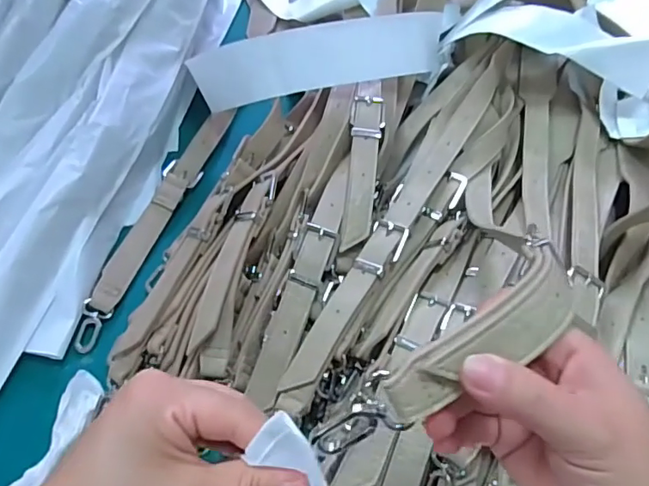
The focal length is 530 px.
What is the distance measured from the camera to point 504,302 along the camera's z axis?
22.3 cm

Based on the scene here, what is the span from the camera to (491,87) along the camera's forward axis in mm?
547

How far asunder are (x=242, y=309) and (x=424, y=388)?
25.1cm

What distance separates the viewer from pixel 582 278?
41.2 cm

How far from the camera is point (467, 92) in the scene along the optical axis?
1.769 ft

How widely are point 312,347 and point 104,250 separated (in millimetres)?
228

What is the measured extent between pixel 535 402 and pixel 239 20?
669mm

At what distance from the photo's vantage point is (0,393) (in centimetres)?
43.5

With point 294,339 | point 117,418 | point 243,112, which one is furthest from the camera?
point 243,112

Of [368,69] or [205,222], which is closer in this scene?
[205,222]

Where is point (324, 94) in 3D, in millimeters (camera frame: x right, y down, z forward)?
(0, -154, 532)

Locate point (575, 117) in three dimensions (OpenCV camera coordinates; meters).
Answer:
(0.275, -0.138, 0.564)

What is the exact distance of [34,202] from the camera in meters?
0.449

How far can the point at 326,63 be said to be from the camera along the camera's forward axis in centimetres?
50.9

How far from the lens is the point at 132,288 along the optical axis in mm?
484

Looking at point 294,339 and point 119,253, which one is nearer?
point 294,339

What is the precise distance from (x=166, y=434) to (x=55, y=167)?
328 millimetres

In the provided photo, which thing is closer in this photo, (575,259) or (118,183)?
(575,259)

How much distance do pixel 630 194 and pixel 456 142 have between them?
171 mm

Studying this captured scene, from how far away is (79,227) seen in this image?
47.4 centimetres

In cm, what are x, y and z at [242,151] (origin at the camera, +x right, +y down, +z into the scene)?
(-7.7, -8.7, 49.2)

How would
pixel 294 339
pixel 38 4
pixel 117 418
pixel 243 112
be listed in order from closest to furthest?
pixel 117 418 → pixel 294 339 → pixel 38 4 → pixel 243 112

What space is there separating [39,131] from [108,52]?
11.0cm
